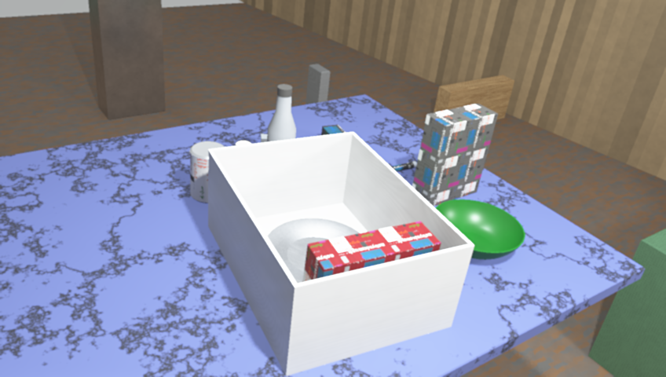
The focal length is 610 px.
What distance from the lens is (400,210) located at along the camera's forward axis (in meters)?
1.101

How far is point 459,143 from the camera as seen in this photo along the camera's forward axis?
128.7 cm

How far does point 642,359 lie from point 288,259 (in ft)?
5.078

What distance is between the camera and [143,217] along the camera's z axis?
1.192 meters

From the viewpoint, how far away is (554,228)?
52.00 inches

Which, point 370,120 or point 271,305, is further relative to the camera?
point 370,120

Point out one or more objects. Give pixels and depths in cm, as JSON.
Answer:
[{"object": "marker", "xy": [404, 166], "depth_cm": 146.2}, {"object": "box", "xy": [453, 152], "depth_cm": 129.1}, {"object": "bowl", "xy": [484, 227], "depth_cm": 127.3}]

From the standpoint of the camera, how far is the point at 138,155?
54.88 inches

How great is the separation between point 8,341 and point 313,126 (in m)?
0.934

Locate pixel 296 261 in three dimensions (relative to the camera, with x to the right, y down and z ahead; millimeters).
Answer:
(-67, 133, 1115)

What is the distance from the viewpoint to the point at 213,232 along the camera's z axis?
45.71 inches

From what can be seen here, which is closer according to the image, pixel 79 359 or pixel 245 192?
pixel 79 359

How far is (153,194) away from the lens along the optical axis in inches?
49.80

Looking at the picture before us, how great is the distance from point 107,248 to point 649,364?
1821 millimetres

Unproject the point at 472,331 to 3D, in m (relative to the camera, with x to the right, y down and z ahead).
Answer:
(0.233, 0.239, 1.018)

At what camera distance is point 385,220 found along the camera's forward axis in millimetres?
1157

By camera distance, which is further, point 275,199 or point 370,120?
point 370,120

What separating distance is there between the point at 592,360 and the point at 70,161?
190.7cm
